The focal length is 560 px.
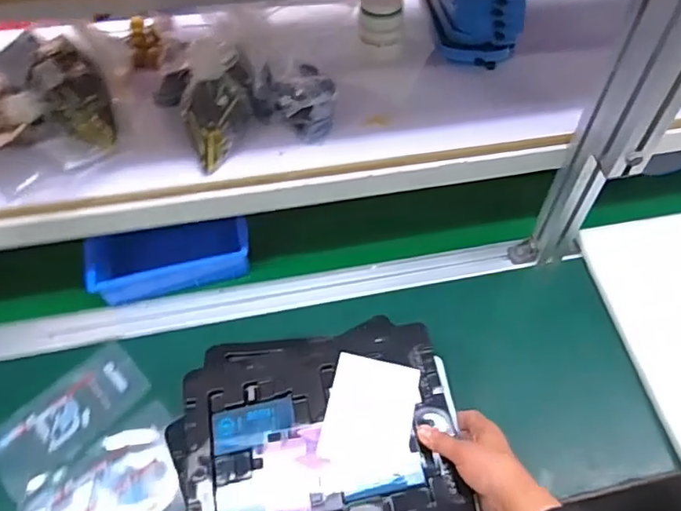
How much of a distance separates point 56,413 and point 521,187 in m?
0.747

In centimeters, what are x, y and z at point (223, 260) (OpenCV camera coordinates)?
(-15.3, 0.3, 77.9)

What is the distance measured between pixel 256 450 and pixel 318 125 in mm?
347

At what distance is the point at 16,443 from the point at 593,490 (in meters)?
0.661

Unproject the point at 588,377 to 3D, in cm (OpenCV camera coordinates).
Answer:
(33.0, 15.9, 73.4)

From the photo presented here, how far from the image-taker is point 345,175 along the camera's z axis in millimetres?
631

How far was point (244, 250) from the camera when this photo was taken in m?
0.766

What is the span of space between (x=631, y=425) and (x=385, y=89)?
1.694 feet

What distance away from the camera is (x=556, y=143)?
63.5 centimetres

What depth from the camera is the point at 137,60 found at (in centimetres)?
67.6

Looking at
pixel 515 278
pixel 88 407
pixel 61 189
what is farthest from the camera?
pixel 515 278

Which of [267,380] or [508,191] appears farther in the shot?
[508,191]

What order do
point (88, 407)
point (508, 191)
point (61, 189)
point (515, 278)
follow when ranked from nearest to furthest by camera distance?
1. point (61, 189)
2. point (88, 407)
3. point (515, 278)
4. point (508, 191)

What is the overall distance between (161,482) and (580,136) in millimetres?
608

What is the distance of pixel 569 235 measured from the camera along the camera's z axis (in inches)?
29.12

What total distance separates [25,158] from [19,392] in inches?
11.51

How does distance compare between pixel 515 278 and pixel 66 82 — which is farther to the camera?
pixel 515 278

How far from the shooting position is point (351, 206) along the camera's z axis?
1034 millimetres

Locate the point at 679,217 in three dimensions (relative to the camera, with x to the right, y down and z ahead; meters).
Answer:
(0.638, -0.074, 0.998)

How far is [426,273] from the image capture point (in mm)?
811

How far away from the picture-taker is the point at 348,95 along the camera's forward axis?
0.657 meters

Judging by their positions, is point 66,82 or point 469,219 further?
point 469,219

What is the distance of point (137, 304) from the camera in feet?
2.623
